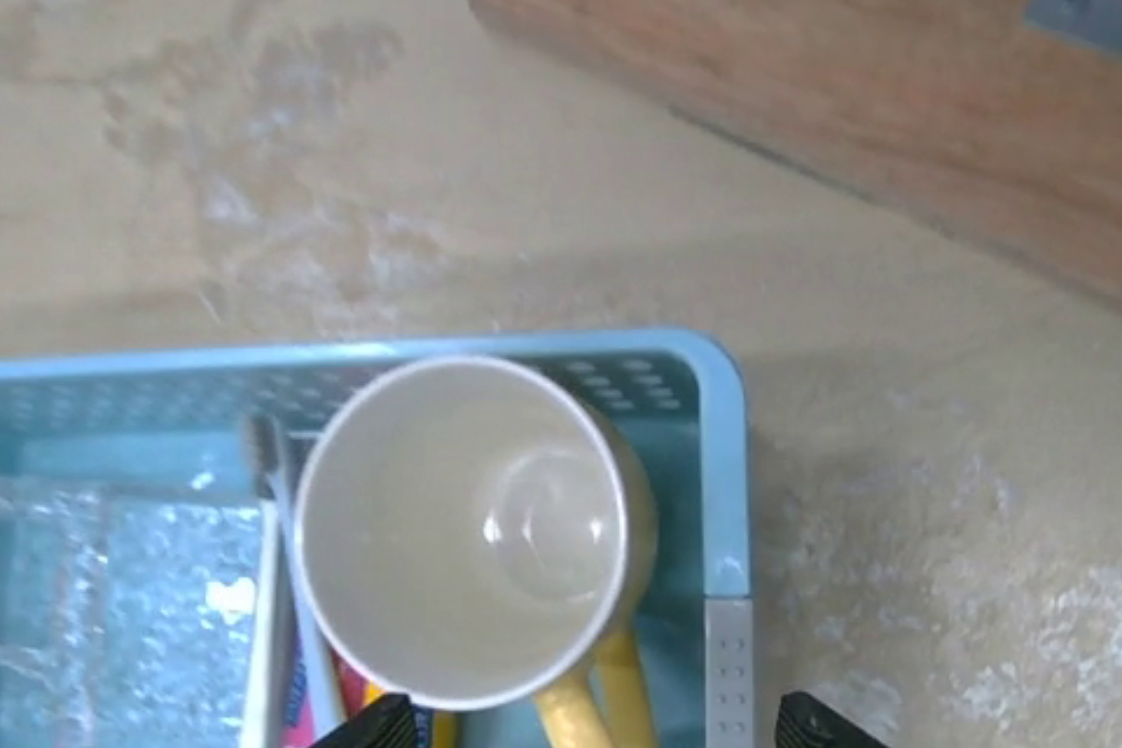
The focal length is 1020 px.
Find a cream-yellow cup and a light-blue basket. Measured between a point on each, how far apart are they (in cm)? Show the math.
Cream-yellow cup: pixel (473, 536), depth ≈ 32.2 cm
Light-blue basket: pixel (122, 419), depth ≈ 34.7 cm
Gap in the image plane ≈ 13.0 cm
Depth gap = 34.7 - 32.2 = 2.5 cm
Distance = √(gap in the image plane² + depth gap²) = √(13.0² + 2.5²) = 13.2 cm
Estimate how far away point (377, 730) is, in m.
0.120
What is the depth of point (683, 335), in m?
0.247
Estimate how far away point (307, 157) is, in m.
0.374
